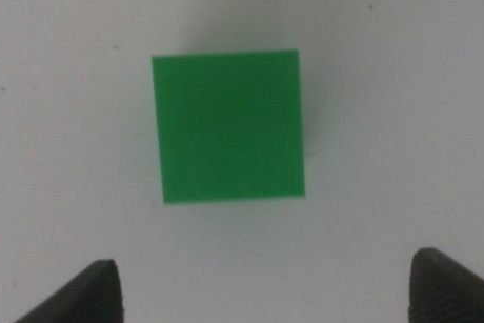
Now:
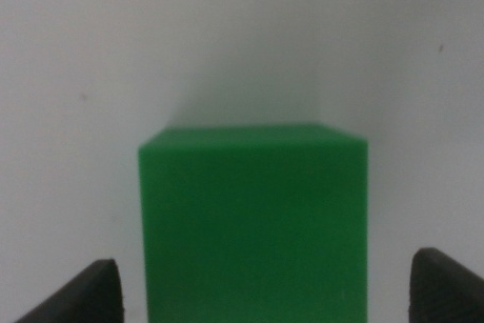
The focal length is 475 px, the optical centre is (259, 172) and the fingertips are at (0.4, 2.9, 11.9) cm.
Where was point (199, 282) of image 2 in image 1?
[190, 145]
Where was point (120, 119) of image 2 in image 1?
[141, 62]
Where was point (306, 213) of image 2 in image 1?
[260, 103]
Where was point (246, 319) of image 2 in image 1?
[222, 171]
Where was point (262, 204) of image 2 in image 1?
[231, 95]
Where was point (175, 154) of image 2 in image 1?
[176, 61]
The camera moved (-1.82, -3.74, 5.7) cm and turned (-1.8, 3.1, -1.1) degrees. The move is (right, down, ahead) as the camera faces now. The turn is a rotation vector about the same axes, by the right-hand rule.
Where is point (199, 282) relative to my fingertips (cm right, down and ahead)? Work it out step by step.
Same point in image 1: (190, 145)
Lens distortion: small
With the camera's turn undone = (190, 145) rotated by (1.8, -3.1, 1.1) degrees = (164, 128)
Parallax in y = 128 - 282 = -154 px
Pixels from centre = 128 - 172 = -44 px
Depth = (focal length * move down - pixels from centre * move ahead) / parallax = (475 * (-3.74) - (-44) * 5.7) / (-154) = (-1776.5 - (-250.8)) / (-154) = -1525.7 / (-154) = 9.9 cm
Right of the camera = (x - centre x) * depth / focal length = (199 - 259) * 9.9 / 475 = -1.3 cm
Down from the camera = (y - centre y) * depth / focal length = (282 - 172) * 9.9 / 475 = 2.3 cm
From the fingertips = (right, down, depth) - fingertips = (-1.3, 2.3, 9.9) - (0.4, 2.9, 11.9) = (-1.7, -0.6, -2.0) cm
Would closing now pinch that exact spot? maybe
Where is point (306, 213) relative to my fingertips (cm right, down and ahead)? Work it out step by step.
Same point in image 1: (260, 103)
Lens distortion: small
With the camera's turn undone = (260, 103) rotated by (1.8, -3.1, 1.1) degrees = (236, 87)
Parallax in y = 87 - 213 = -126 px
Pixels from centre = 87 - 172 = -85 px
Depth = (focal length * move down - pixels from centre * move ahead) / parallax = (475 * (-3.74) - (-85) * 5.7) / (-126) = (-1776.5 - (-484.5)) / (-126) = -1292 / (-126) = 10.3 cm
Right of the camera = (x - centre x) * depth / focal length = (306 - 259) * 10.3 / 475 = 1.0 cm
Down from the camera = (y - centre y) * depth / focal length = (213 - 172) * 10.3 / 475 = 0.9 cm
From the fingertips = (right, down, depth) - fingertips = (1.0, 0.9, 10.3) - (0.4, 2.9, 11.9) = (0.6, -2.0, -1.6) cm
Would closing now pinch that exact spot? no
